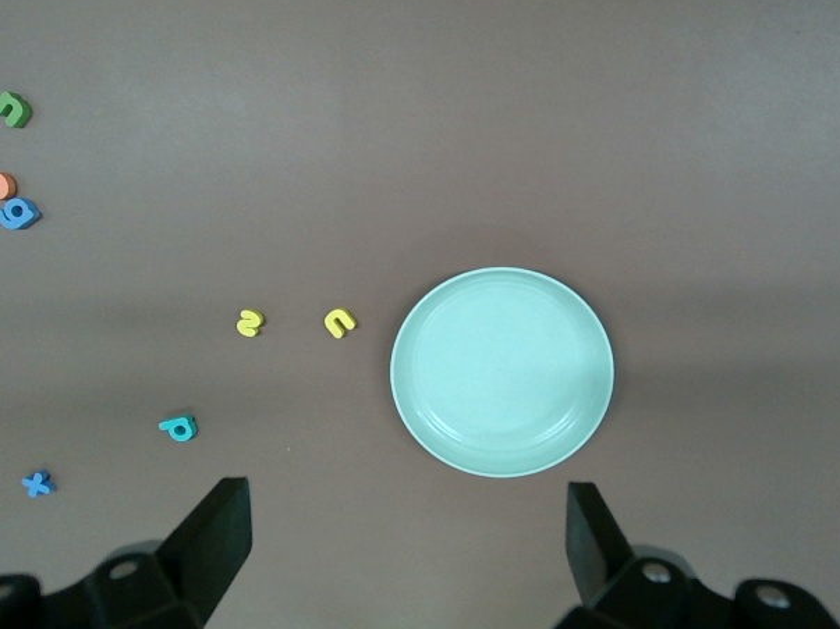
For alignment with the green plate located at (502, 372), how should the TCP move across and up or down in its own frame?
Right 0.063 m; down 0.048 m
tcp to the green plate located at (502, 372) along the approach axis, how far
~0.332 m
